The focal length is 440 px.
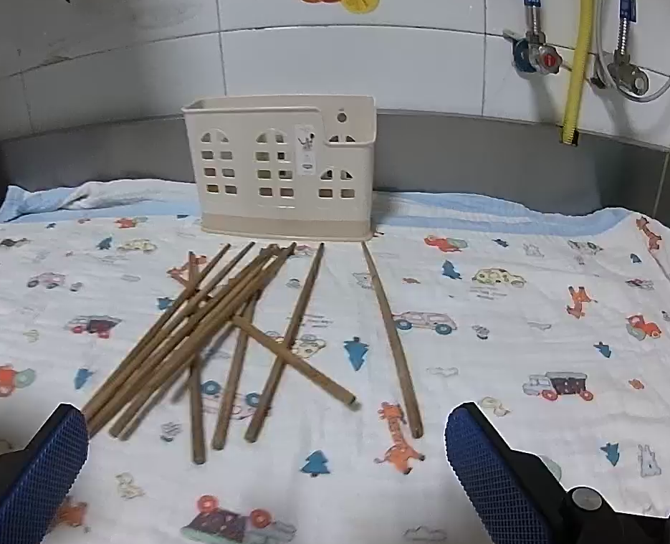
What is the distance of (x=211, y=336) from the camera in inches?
12.96

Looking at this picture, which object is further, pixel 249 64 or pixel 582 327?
pixel 249 64

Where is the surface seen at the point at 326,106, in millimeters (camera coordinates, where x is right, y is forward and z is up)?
(-5, 452, 178)

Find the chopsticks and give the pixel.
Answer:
(211, 323)

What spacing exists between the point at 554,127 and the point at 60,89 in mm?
695

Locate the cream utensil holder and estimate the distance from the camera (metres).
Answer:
(281,173), 0.437 metres

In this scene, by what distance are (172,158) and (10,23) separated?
0.36m

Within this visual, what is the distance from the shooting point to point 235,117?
0.41 meters

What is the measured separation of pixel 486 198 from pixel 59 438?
1.833ft

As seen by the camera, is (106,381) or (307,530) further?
(106,381)

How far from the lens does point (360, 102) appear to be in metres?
0.45

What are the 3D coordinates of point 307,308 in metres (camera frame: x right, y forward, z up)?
(-0.023, 0.368, -0.031)

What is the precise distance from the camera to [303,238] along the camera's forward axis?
470mm

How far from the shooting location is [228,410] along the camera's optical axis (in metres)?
0.27

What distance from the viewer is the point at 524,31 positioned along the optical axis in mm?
465

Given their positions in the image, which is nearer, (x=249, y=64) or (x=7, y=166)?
(x=249, y=64)

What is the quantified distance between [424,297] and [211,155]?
25.9cm

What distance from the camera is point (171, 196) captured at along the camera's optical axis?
54.9cm

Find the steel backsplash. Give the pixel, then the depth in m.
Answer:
(479, 155), 0.532 m

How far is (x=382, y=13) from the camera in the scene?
0.47m
